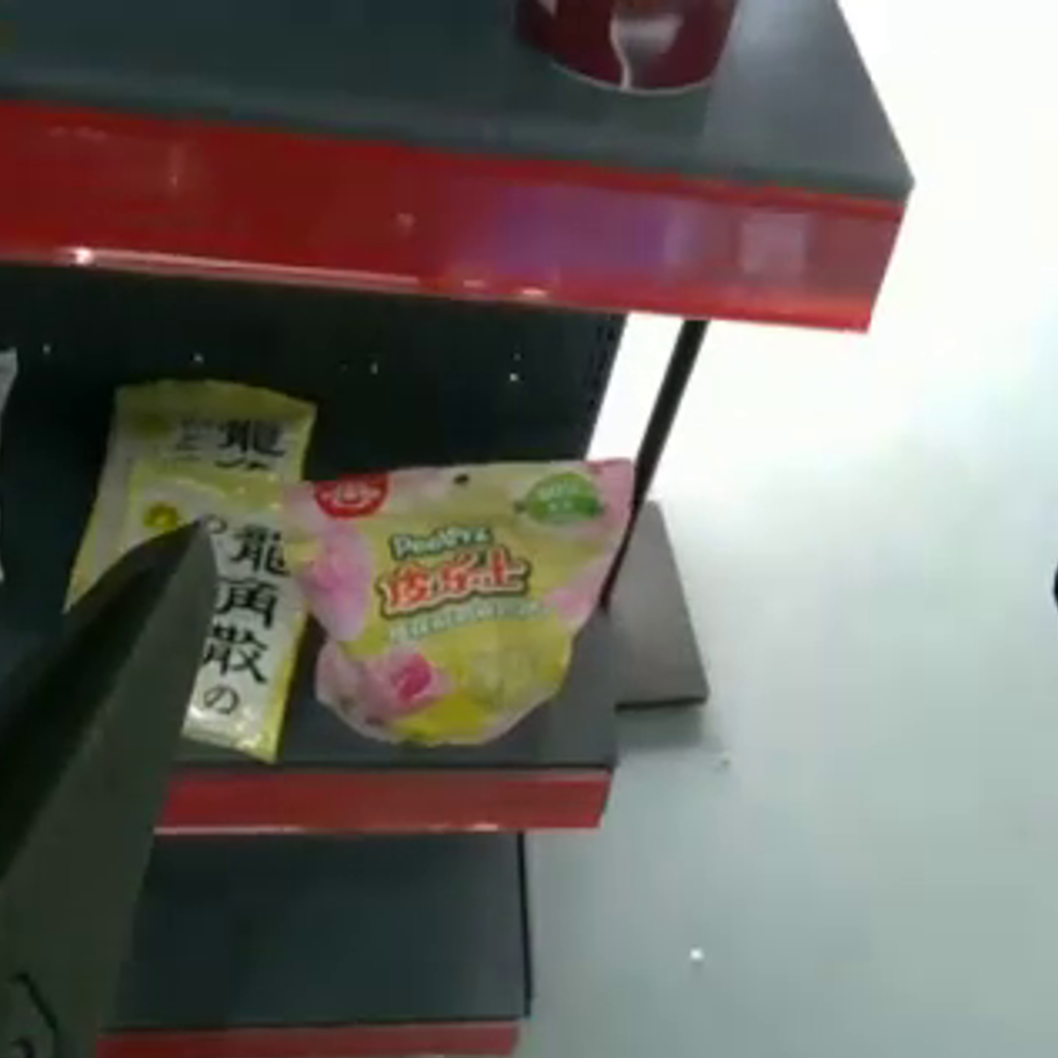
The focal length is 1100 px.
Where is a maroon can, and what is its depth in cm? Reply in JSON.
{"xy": [629, 48], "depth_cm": 31.8}
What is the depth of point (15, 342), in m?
0.741
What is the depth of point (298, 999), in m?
0.956
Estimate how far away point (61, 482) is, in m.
0.724
